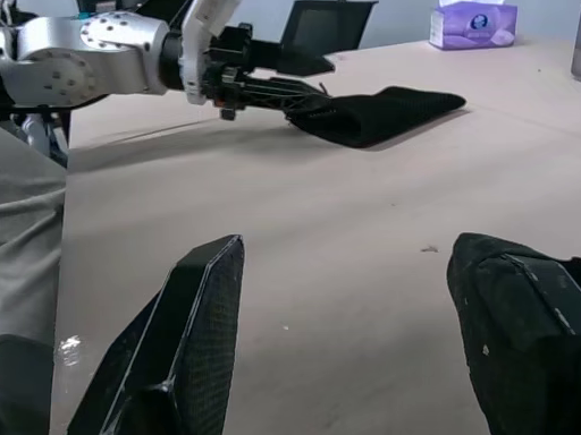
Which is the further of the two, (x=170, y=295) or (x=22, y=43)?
(x=22, y=43)

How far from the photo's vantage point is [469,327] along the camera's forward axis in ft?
0.273

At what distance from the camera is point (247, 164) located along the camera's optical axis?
343 mm

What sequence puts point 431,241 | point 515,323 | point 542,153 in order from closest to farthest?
point 515,323
point 431,241
point 542,153

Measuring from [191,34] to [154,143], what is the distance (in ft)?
0.372

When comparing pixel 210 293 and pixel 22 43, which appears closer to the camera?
pixel 210 293

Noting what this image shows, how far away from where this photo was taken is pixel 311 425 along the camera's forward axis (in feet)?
0.476

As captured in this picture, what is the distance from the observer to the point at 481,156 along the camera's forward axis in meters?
0.325

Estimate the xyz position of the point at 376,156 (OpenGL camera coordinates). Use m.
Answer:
(0.065, 0.046, -0.338)

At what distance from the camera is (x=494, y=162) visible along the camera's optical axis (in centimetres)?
31.3

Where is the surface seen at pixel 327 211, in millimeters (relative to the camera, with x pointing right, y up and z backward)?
(23, 4, -271)

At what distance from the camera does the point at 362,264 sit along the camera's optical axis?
0.220 m

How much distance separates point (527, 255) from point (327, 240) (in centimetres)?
16.7

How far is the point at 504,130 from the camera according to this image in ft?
1.206

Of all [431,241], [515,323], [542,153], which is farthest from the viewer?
[542,153]

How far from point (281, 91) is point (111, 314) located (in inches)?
8.91

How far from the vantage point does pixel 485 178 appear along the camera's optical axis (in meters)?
0.291

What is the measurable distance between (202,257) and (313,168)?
253 millimetres

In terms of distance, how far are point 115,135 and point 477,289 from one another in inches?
16.59

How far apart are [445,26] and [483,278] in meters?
0.725

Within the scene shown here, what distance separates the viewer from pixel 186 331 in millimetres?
65

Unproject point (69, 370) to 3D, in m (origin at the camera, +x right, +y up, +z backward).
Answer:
(-0.090, -0.063, -0.186)

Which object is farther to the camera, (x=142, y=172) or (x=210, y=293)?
(x=142, y=172)
